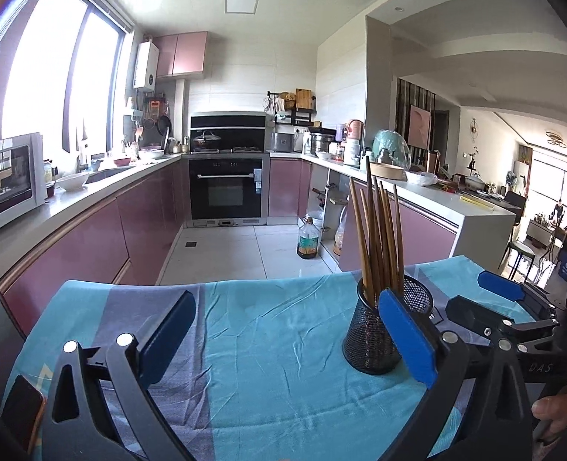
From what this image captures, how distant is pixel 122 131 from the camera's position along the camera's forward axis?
1571mm

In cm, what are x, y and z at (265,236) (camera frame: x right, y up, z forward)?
(-17.5, -5.4, 224.7)

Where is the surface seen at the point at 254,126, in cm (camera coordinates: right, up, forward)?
(-34.0, 119.2, 243.0)

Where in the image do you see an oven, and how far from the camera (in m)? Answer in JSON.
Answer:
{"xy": [227, 187], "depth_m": 2.229}

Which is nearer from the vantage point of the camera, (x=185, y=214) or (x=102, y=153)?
(x=102, y=153)

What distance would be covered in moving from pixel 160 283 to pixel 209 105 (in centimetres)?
207.0

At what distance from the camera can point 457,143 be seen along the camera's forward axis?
3.306 m

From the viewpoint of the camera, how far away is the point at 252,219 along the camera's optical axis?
2.423 meters

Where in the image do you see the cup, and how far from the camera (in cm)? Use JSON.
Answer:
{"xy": [373, 339], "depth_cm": 20.3}

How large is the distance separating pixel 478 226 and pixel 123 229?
146.6 cm

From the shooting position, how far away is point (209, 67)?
2121 millimetres

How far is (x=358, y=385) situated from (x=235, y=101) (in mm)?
2839

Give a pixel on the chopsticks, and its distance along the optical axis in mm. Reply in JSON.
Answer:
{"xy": [377, 231], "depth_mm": 245}

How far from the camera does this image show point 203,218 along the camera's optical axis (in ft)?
7.522

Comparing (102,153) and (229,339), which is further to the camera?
(102,153)

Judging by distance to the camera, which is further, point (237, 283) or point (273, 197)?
point (273, 197)

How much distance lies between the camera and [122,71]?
132.1 centimetres

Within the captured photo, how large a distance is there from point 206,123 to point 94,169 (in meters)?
1.475

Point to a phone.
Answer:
(22, 413)

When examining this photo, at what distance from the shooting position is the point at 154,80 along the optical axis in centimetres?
176.1

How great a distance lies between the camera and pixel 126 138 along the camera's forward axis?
1.649 m
